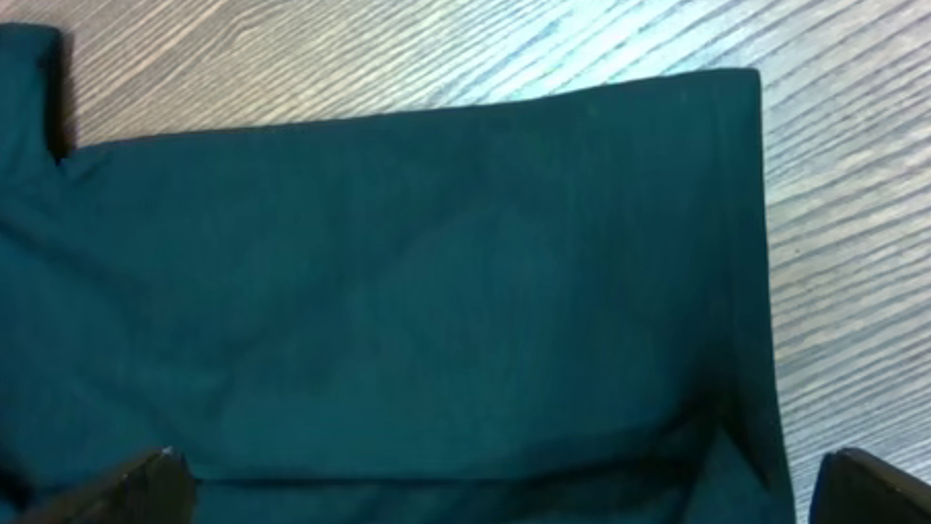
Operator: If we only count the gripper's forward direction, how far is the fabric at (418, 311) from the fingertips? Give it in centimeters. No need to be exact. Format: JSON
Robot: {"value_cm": 22}
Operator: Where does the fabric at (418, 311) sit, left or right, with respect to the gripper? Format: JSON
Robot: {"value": "left"}
